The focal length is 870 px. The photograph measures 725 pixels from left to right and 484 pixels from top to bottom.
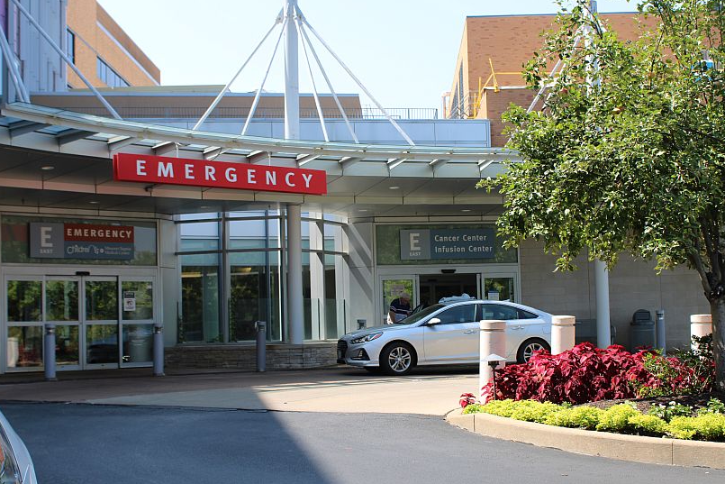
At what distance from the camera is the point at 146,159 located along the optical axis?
16.1 metres

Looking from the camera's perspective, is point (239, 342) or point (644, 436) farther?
point (239, 342)

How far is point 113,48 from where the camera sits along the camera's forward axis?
59.0 m

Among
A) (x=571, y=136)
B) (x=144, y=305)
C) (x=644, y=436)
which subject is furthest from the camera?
(x=144, y=305)

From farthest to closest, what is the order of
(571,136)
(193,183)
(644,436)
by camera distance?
(193,183) > (571,136) > (644,436)

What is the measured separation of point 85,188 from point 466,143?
14.8m

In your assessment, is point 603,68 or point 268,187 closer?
point 603,68

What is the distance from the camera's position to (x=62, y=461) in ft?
25.5

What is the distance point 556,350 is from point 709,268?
8.59 feet

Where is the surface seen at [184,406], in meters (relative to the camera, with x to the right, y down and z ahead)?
(-2.47, 2.28, 12.08)

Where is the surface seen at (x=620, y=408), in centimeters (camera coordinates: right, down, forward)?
(243, 157, 805)

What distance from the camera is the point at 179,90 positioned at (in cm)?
4196

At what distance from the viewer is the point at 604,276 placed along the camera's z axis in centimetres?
2141

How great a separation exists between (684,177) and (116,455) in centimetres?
596

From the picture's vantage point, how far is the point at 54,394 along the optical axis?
1437 cm

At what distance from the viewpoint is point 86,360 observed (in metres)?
20.8

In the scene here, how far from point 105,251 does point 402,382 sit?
9379mm

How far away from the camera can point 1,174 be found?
17.4m

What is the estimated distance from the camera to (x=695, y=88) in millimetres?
8739

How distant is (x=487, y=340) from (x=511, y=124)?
9.05ft

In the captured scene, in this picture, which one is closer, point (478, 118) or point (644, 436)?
point (644, 436)

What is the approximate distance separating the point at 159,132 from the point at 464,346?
23.5ft

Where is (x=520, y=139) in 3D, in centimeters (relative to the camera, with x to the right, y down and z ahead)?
(170, -111, 930)
